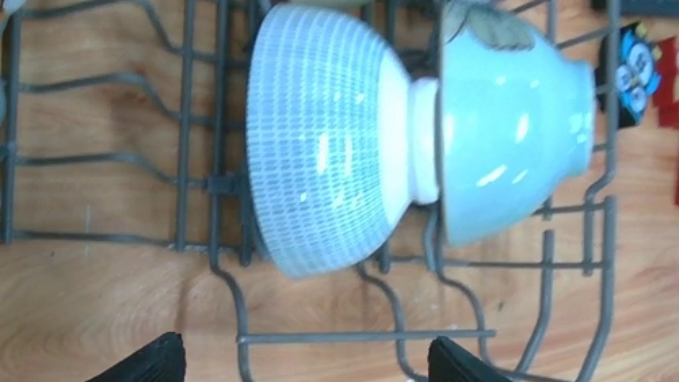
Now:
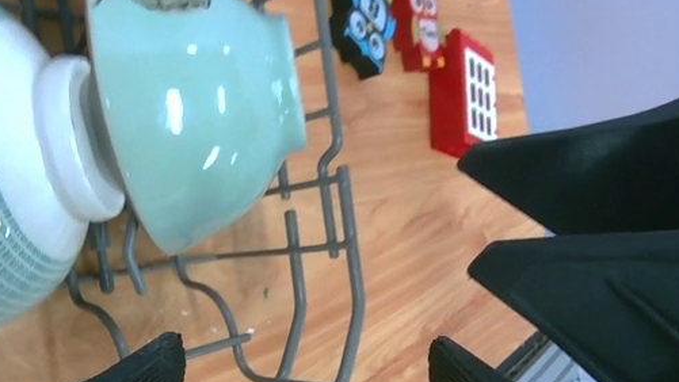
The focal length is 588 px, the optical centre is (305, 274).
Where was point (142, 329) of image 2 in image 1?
[400, 311]
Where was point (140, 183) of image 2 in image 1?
[454, 180]
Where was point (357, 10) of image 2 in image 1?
[624, 64]
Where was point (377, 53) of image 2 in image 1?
[637, 106]
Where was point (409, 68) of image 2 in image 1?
[664, 123]
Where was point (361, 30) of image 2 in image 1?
[625, 83]
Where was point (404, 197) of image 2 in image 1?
[640, 246]
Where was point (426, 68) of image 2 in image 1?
out of view
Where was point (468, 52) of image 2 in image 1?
out of view
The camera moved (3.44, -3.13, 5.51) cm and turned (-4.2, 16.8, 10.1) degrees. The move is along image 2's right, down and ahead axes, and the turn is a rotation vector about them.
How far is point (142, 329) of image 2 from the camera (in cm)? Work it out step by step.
In image 1: (400, 311)
Lens distortion: small
Corrected for the turn = (400, 311) rotated by (4.2, -16.8, -10.1) degrees = (228, 266)
Disparity in x = 228 - 142 = 86 px
Pixels from centre = 228 - 305 = -77 px
Depth = (focal length * move right - pixels from centre * move ahead) / disparity = (588 * 3.44 - (-77) * 5.51) / 86 = (2022.72 - (-424.27)) / 86 = 2446.99 / 86 = 28.5 cm
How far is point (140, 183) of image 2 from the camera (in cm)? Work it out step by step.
In image 1: (454, 180)
Lens distortion: small
Corrected for the turn = (454, 180) rotated by (4.2, -16.8, -10.1) degrees = (258, 129)
Disparity in x = 258 - 140 = 118 px
Pixels from centre = 258 - 305 = -47 px
Depth = (focal length * move right - pixels from centre * move ahead) / disparity = (588 * 3.44 - (-47) * 5.51) / 118 = (2022.72 - (-258.97)) / 118 = 2281.69 / 118 = 19.3 cm
